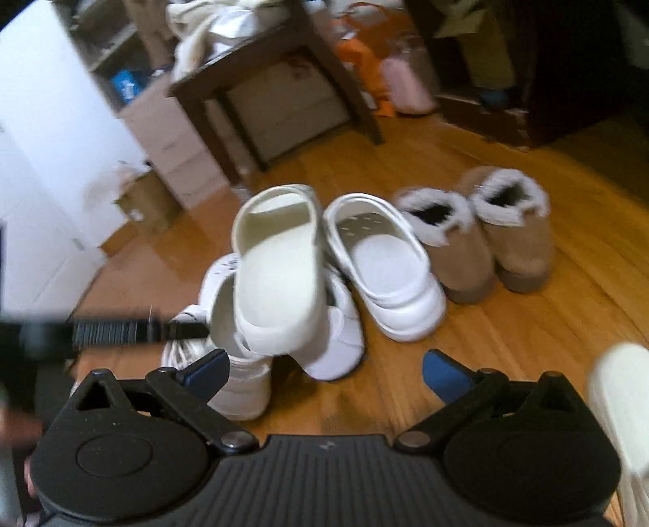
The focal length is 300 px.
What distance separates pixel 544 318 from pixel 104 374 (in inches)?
13.47

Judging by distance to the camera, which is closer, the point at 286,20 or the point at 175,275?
the point at 286,20

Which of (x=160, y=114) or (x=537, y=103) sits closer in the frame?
(x=537, y=103)

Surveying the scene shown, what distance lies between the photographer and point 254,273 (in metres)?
0.305

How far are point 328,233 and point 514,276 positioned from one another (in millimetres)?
215

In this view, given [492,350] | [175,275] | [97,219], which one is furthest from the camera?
[97,219]

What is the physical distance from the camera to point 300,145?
3.699ft

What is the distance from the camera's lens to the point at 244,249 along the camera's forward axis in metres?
0.330

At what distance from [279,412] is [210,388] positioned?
9.60 inches

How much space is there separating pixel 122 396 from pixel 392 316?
0.265 meters

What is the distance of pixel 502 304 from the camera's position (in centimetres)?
29.0

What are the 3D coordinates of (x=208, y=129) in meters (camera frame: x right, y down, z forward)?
(-0.312, -0.393, 0.686)

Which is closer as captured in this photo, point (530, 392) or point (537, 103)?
point (530, 392)

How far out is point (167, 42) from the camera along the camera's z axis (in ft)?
2.312

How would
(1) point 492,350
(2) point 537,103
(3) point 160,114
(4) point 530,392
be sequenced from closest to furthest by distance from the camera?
1. (4) point 530,392
2. (1) point 492,350
3. (2) point 537,103
4. (3) point 160,114

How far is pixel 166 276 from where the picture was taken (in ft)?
2.652

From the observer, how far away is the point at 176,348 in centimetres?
36.2

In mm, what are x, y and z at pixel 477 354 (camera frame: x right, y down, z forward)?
(148, 75, 267)

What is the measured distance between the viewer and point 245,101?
0.971 metres

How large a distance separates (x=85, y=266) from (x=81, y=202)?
40.2 centimetres

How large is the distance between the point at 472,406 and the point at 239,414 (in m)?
0.300

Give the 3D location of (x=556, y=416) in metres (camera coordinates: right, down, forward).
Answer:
(0.056, 0.033, 0.053)

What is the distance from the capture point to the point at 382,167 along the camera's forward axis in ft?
2.199
